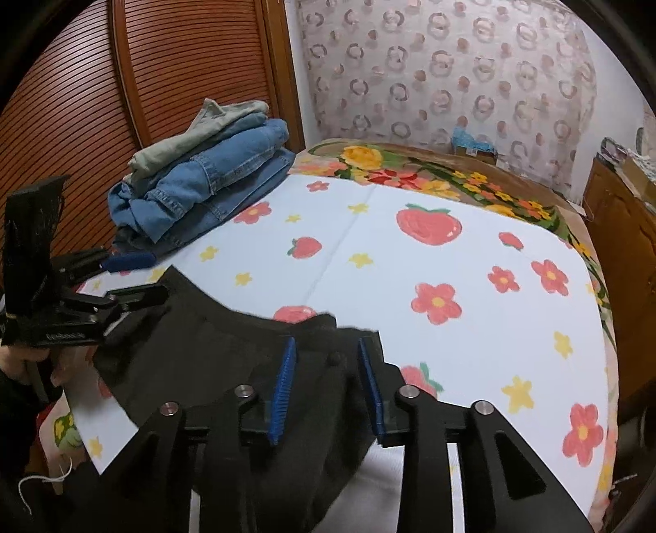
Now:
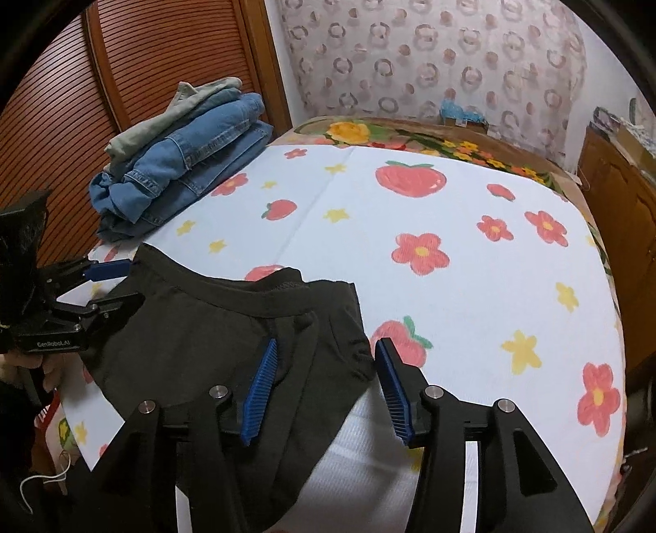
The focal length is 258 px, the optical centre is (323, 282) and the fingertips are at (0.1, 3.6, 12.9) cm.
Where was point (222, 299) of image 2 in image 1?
[251, 335]
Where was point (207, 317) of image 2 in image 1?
[237, 352]
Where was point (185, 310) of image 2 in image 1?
[214, 342]
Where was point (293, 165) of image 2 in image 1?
[316, 200]
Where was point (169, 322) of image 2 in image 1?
[197, 354]
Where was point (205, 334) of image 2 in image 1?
[236, 371]
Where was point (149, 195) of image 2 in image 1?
[172, 216]
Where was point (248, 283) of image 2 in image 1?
[278, 323]
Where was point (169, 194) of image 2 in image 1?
[192, 216]
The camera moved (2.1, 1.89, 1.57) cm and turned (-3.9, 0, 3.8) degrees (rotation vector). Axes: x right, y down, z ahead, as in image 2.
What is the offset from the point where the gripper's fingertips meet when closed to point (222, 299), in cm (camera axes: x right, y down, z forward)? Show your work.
Match in image 1: (251, 335)
Lens distortion: too large to triangulate
Depth by eye: about 16.7 cm
Right of the camera: about -6.9 cm
Down from the camera: about 1.2 cm
From the fingertips = (right, down, depth) - fingertips = (-6.9, 1.2, 16.7) - (0.1, 3.6, 12.9) = (-7.0, -2.4, 3.8) cm
Between the fingers? no
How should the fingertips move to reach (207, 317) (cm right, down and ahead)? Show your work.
Match in image 1: (237, 352)
Lens distortion: too large to triangulate
Depth by eye: about 16.2 cm
Right of the camera: about -7.9 cm
Down from the camera: about 2.4 cm
From the fingertips = (right, down, depth) - fingertips = (-7.9, 2.4, 16.2) - (0.1, 3.6, 12.9) = (-8.0, -1.2, 3.3) cm
Between the fingers? no
